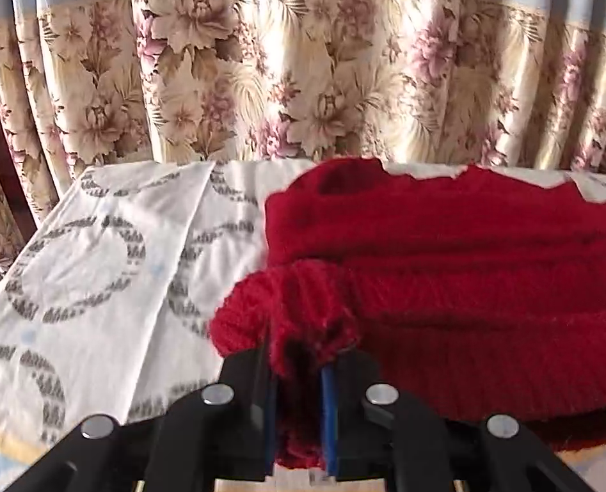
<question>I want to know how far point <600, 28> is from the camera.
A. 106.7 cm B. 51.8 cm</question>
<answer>B.</answer>
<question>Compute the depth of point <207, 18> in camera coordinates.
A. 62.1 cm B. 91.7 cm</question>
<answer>A.</answer>
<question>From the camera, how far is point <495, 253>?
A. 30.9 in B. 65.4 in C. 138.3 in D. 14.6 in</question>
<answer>D.</answer>
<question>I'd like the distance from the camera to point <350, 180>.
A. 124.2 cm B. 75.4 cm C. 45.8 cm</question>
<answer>C.</answer>
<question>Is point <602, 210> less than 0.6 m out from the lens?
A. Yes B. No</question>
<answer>A.</answer>
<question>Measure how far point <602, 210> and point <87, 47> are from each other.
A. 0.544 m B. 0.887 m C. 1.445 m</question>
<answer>B.</answer>
